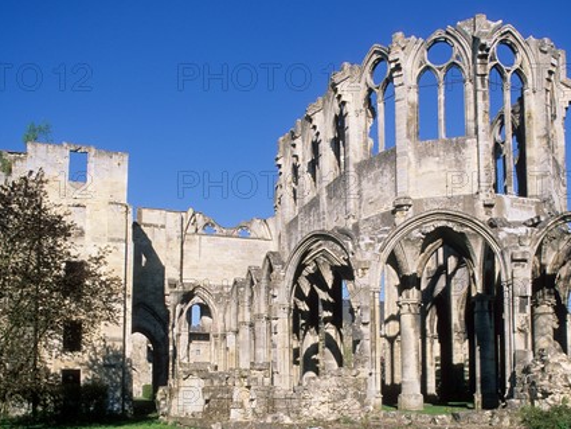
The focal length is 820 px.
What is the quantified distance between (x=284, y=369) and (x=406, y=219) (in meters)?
7.45

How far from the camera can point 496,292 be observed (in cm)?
2767

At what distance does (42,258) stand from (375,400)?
33.7 ft

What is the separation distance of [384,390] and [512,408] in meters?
15.1

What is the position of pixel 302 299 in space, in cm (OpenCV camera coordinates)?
(72, 348, 3365)

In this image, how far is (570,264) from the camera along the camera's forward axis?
27.8 metres

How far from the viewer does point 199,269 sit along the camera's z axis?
3892cm

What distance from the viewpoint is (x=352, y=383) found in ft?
63.8

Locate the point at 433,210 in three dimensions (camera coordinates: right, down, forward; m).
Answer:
(4.43, -0.12, 24.43)

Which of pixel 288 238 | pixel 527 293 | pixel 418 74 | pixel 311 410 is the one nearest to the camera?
pixel 311 410

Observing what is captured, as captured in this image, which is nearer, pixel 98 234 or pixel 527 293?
pixel 527 293

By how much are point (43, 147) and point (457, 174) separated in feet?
50.2

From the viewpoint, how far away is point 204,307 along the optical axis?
41.6 meters

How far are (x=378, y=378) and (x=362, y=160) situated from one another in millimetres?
8078

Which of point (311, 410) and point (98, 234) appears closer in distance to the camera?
point (311, 410)

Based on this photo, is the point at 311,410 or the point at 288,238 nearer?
the point at 311,410

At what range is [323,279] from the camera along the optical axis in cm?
3320

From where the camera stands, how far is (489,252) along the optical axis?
1072 inches

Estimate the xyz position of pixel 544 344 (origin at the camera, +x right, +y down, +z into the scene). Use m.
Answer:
(8.01, 4.02, 25.06)

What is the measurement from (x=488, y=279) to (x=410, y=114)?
620 cm

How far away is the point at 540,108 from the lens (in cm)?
2761

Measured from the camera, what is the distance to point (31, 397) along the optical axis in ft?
76.8

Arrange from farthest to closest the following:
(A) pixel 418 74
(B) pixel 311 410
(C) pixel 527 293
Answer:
1. (A) pixel 418 74
2. (C) pixel 527 293
3. (B) pixel 311 410
